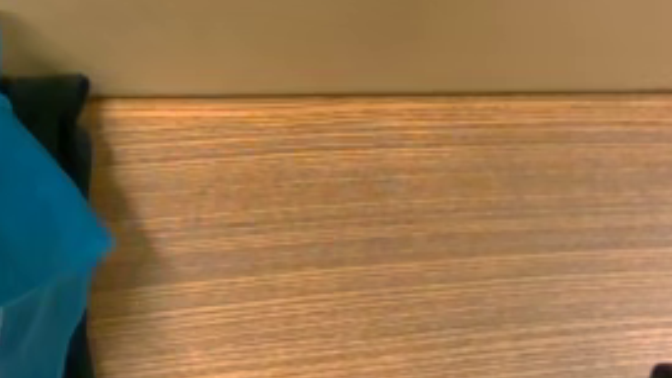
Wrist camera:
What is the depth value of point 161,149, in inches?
16.9

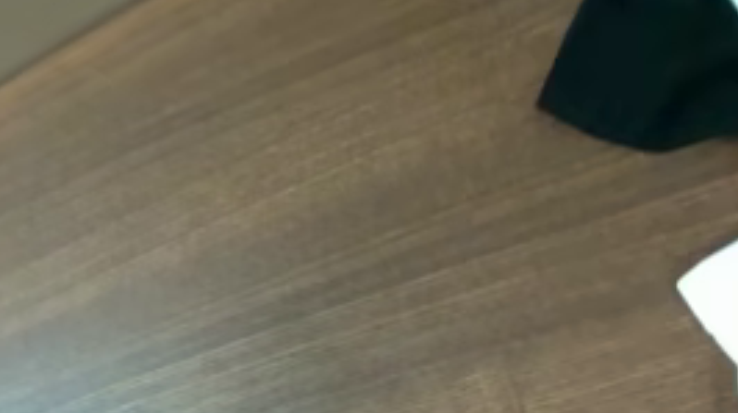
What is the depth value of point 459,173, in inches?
17.1

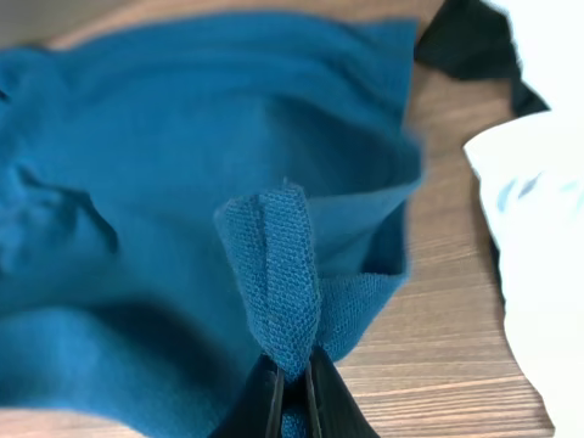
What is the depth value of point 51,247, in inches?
19.1

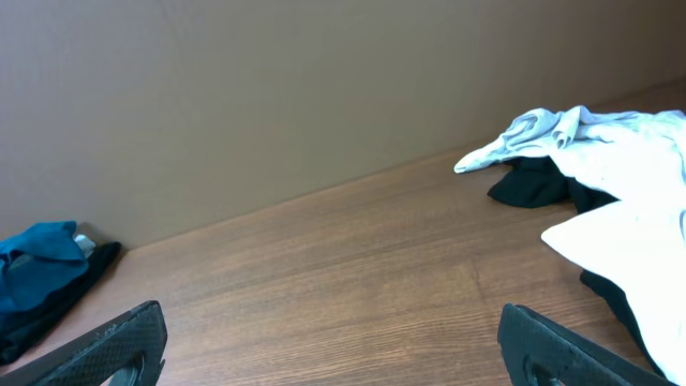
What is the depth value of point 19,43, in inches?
20.5

